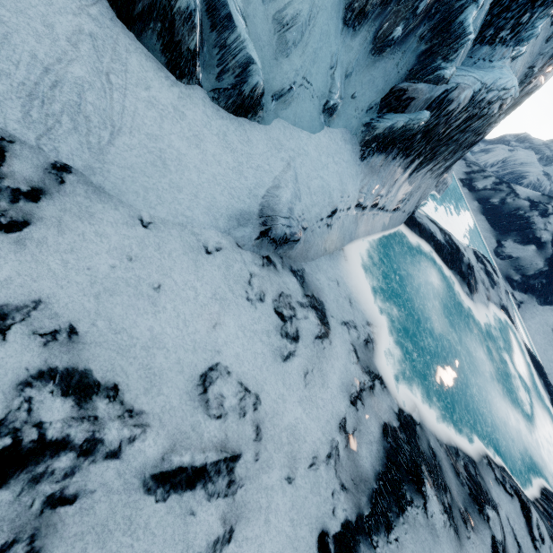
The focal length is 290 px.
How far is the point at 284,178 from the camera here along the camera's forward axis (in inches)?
288

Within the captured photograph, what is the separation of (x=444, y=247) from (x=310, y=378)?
15245 millimetres

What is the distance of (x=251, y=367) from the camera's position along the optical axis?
5.39 meters

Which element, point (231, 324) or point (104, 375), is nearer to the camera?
point (104, 375)

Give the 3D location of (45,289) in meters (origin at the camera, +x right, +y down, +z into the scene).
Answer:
(-3.01, 0.17, 3.78)

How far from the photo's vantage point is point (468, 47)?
9.72 m

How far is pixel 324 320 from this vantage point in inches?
292

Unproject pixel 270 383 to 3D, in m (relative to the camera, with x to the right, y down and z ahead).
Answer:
(-0.12, 2.05, 5.54)

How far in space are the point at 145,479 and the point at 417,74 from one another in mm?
11705

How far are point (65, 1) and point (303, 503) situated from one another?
909 cm

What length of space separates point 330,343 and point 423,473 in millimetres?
3965

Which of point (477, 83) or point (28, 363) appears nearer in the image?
point (28, 363)

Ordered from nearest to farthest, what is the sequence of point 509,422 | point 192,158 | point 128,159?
point 128,159
point 192,158
point 509,422

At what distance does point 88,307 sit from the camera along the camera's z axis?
404cm

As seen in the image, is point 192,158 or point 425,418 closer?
point 192,158

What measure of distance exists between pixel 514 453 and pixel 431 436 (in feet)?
28.8

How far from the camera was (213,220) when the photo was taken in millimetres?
5963

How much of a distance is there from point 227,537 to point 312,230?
6659mm

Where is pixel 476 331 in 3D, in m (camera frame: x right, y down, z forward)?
(11.82, 3.23, 16.79)

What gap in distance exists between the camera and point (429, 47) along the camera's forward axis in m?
8.31

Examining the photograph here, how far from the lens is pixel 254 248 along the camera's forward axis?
6.42 metres

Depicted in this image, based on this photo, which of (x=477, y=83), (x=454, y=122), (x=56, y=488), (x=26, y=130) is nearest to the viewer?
(x=56, y=488)

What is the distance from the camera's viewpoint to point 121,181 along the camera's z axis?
4.91m
